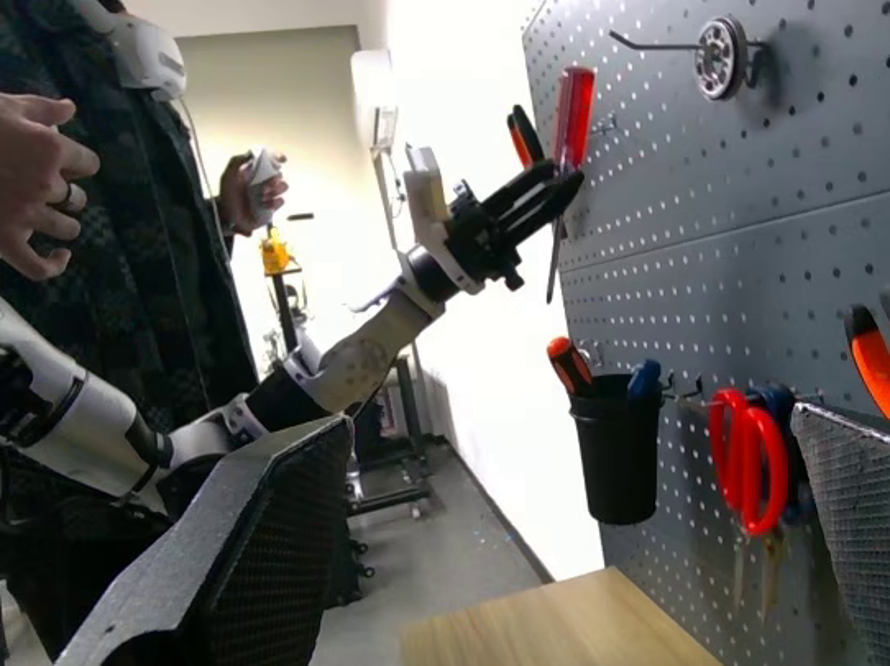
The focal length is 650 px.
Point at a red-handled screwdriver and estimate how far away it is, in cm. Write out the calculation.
Position in the image: (570, 368)
Edges: (555, 339), (587, 396)
Size in pixels = sqrt((587 - 555)**2 + (396 - 339)**2) = 65 px
Physical size ~ 5.2 cm
Distance from the camera = focal length * physical size / size in pixels = 650 * 5.2 / 65 = 52.0 cm
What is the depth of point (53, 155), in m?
0.431
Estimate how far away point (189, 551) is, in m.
0.064
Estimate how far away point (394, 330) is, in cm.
47.5
